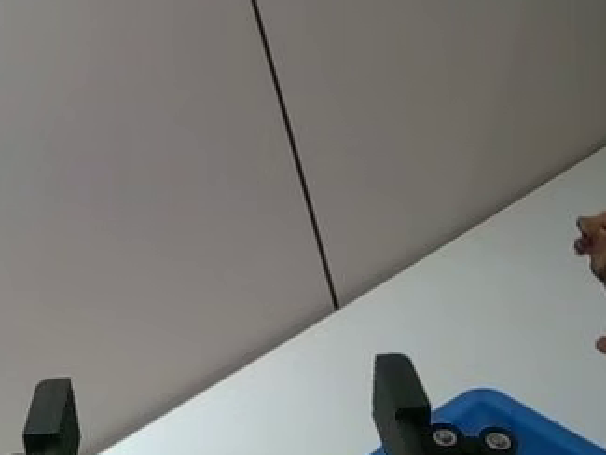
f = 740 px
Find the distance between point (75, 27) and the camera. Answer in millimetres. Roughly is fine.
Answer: 445 mm.
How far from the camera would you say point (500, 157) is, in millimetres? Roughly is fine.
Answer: 701 mm.
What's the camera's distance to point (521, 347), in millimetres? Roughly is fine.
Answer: 531 mm.
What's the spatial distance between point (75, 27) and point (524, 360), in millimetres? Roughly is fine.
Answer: 366 mm.
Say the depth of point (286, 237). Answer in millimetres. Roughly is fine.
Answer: 581 mm.
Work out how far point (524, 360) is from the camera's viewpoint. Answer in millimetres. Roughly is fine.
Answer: 520 mm.
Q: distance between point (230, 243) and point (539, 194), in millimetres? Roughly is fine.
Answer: 323 mm.
